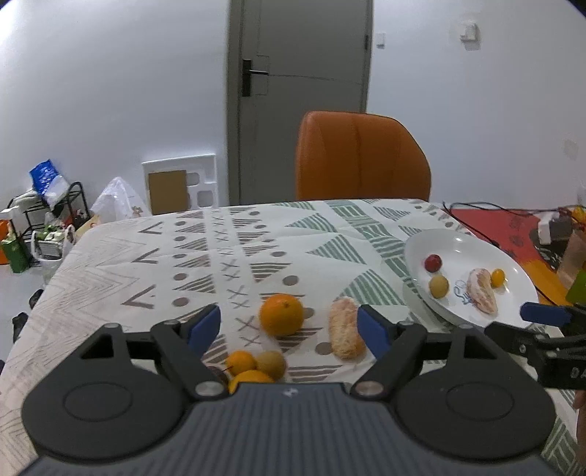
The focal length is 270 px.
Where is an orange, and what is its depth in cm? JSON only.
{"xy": [281, 311], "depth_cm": 23.4}
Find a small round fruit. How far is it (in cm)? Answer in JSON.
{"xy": [241, 361], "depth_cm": 19.9}
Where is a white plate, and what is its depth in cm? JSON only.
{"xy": [460, 252], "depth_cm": 34.9}
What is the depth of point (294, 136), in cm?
157.0
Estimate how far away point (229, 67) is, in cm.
126.2
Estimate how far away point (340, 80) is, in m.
1.441
